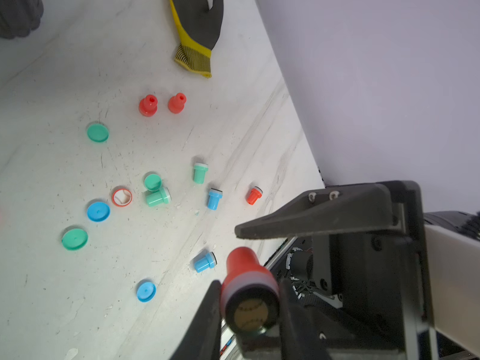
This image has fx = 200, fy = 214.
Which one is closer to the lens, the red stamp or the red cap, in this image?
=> red stamp
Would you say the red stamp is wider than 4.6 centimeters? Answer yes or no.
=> No
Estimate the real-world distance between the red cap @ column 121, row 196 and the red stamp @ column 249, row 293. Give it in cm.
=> 29.5
